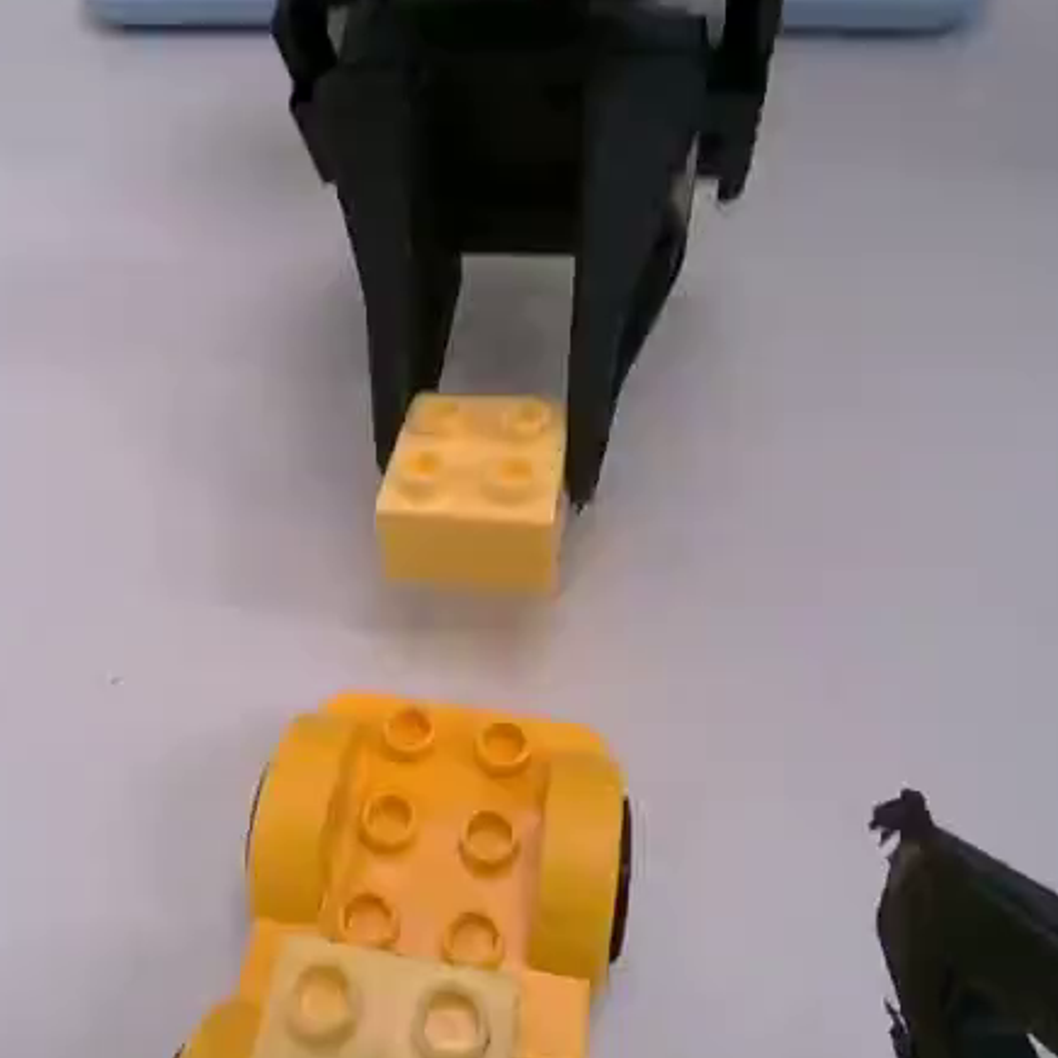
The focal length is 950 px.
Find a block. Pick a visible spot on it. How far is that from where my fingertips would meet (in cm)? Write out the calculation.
Where the fingertips would meet: at (421, 882), depth ≈ 9.5 cm
Block: at (469, 510), depth ≈ 16.5 cm
Ahead = object depth - fingertip depth = 16.5 - 9.5 = 7.0 cm
Right of the fingertips ≈ 0.9 cm
Down from the fingertips ≈ -3.9 cm
Distance = sqrt(ahead^2 + right^2 + down^2) = sqrt(7.0^2 + 0.9^2 + (-3.9)^2) = 8.1 cm
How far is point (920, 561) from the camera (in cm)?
20.8
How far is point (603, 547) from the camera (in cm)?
21.5
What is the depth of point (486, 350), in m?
0.261
